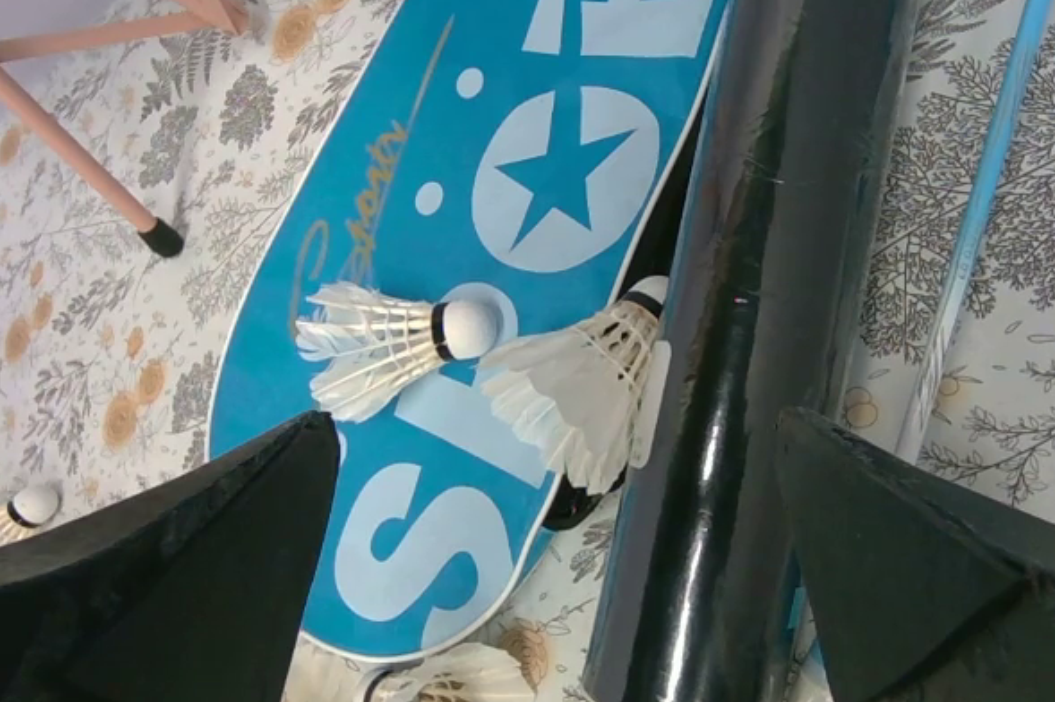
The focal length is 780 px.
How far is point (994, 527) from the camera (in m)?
0.09
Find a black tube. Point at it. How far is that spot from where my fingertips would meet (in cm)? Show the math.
Where the fingertips would meet: pixel (554, 428), depth ≈ 14.9 cm
Black tube: pixel (692, 629), depth ≈ 23.2 cm
Forward = object depth - fingertip depth = 23.2 - 14.9 = 8.3 cm
Right of the fingertips ≈ 4.1 cm
Down from the fingertips ≈ 7.1 cm
Straight-line distance = √(forward² + right² + down²) = √(8.3² + 4.1² + 7.1²) = 11.7 cm
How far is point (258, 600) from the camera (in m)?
0.11
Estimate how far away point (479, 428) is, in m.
0.35
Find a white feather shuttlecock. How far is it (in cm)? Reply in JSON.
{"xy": [385, 341], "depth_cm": 33.8}
